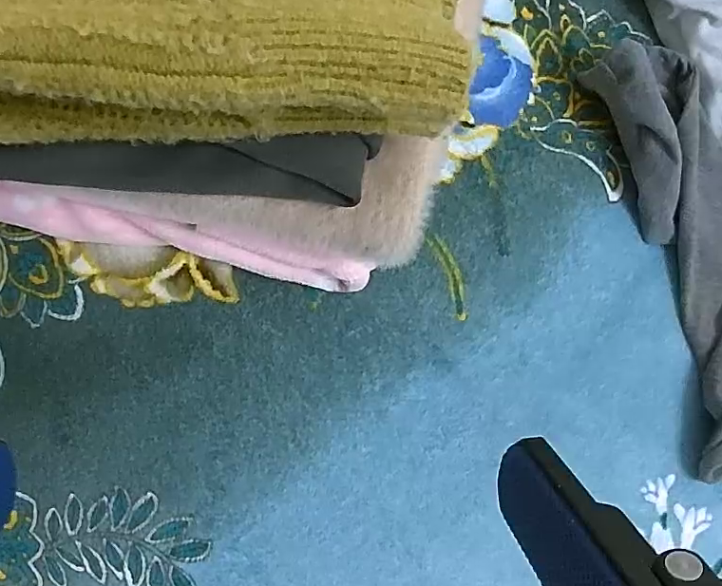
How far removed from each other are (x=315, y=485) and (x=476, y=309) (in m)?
0.14

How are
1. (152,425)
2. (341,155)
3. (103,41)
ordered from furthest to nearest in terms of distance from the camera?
(152,425) → (341,155) → (103,41)

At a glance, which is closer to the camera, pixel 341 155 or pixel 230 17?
pixel 230 17

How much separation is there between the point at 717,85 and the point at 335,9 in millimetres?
382

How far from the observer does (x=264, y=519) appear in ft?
0.96

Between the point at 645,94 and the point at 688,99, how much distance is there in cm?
5.2

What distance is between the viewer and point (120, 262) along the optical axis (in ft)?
0.93

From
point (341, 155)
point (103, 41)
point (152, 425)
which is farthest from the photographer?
point (152, 425)

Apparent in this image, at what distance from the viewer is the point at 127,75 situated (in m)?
0.13

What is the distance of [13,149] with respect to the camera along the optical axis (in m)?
0.18

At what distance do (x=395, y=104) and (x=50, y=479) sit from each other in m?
0.25

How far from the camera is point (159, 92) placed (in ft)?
0.44

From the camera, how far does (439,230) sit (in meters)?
0.34

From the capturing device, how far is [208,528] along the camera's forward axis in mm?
284

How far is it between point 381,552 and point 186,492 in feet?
0.38

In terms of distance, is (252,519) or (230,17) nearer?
(230,17)

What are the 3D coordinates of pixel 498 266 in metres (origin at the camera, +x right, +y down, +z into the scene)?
(0.084, -0.015, 0.346)

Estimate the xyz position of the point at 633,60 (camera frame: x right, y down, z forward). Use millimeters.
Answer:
(186, -145, 330)

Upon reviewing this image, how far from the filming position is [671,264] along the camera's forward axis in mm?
376

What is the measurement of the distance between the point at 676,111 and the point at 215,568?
16.20 inches

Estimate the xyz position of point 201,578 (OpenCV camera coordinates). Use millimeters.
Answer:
(-79, 157, 279)

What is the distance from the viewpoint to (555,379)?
34.5 centimetres
